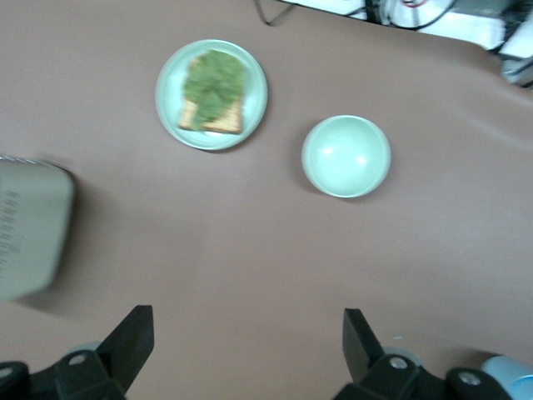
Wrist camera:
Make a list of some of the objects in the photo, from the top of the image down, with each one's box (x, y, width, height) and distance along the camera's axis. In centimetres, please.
- mint green plate: [156, 40, 111, 110], 59.1 cm
- green lettuce: [183, 50, 63, 80], 56.9 cm
- bread slice: [178, 58, 65, 76], 57.7 cm
- mint green bowl: [301, 115, 90, 83], 57.4 cm
- light blue cup: [481, 356, 52, 44], 48.1 cm

